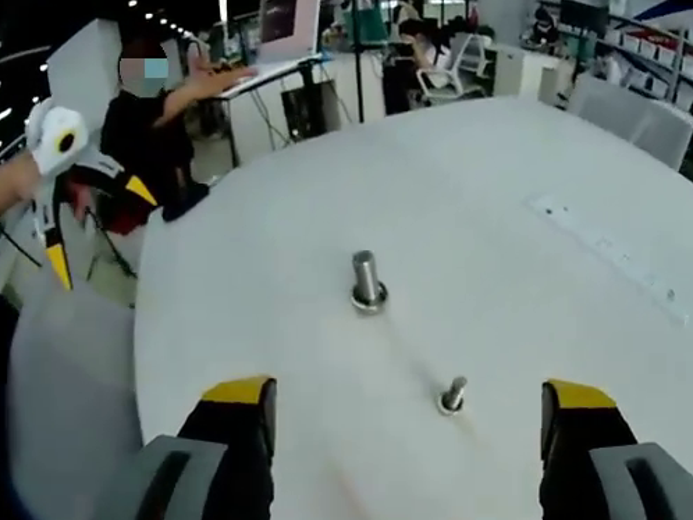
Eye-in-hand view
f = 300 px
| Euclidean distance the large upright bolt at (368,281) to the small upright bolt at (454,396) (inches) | 5 |
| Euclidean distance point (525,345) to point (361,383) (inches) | 6 |
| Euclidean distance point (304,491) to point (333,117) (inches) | 89 |
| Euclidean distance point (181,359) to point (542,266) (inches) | 16 |
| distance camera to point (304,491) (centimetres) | 17 |
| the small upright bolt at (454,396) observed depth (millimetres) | 180 |
